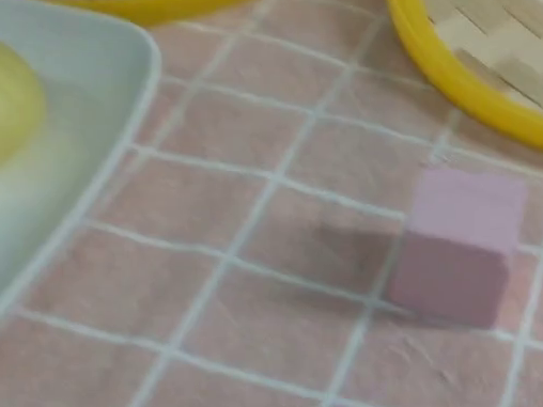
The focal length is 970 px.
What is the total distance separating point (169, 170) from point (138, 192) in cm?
1.5

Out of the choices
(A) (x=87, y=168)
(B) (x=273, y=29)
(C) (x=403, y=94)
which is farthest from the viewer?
(B) (x=273, y=29)

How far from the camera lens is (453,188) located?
288 mm

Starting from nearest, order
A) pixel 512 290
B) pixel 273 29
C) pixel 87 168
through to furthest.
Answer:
pixel 512 290 → pixel 87 168 → pixel 273 29

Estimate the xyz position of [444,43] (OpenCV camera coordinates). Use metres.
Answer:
(0.071, -0.066, 0.397)

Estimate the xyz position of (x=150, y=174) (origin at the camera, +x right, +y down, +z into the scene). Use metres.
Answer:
(-0.041, -0.010, 0.342)

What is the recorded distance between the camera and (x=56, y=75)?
36.7 centimetres

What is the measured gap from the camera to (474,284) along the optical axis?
279 millimetres

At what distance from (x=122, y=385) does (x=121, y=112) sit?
10.4 centimetres

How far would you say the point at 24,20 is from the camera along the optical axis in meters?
0.38

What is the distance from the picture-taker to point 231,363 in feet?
0.92

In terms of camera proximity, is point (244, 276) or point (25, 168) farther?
point (25, 168)

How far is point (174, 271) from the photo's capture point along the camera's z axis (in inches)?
12.15

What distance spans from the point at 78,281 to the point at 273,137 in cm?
9.2

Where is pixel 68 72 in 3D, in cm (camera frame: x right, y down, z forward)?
(-7.2, -4.7, 36.6)

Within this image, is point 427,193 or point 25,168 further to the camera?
point 25,168

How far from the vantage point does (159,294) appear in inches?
11.88

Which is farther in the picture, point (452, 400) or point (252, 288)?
point (252, 288)

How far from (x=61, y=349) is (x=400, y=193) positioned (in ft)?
0.41

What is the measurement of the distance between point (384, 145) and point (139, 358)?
0.12 meters

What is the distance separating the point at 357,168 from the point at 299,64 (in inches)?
2.61

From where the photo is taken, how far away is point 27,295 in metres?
0.30

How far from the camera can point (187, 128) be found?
0.36 meters
